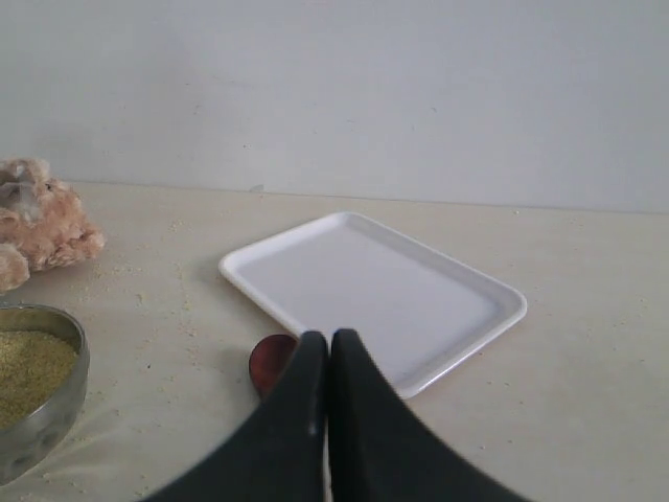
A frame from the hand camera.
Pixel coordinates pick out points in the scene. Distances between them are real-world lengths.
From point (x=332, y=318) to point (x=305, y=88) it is 0.31 m.
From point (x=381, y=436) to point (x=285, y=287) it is 0.44 m.
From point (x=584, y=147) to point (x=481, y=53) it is 0.17 m.
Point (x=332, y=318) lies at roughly 0.46 m from the camera.
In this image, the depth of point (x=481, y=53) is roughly 0.58 m.
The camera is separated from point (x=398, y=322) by 0.46 m.
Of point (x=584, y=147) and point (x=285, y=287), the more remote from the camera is point (x=584, y=147).
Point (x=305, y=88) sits 0.64 m from the camera.
